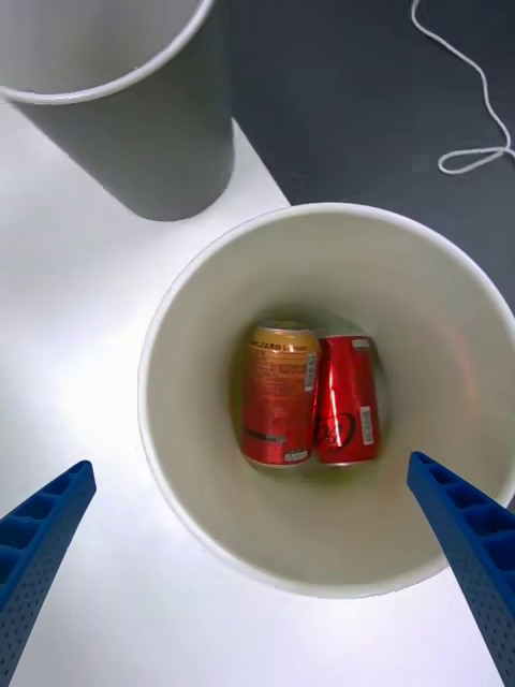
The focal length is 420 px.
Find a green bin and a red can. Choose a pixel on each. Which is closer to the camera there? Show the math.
Green bin: pixel (429, 311), depth ≈ 28.4 cm
Red can: pixel (346, 398), depth ≈ 38.7 cm
Comparison: 28.4 < 38.7
Answer: green bin
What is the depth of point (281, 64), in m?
0.828
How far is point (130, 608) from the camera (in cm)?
43.6
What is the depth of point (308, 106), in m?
0.807
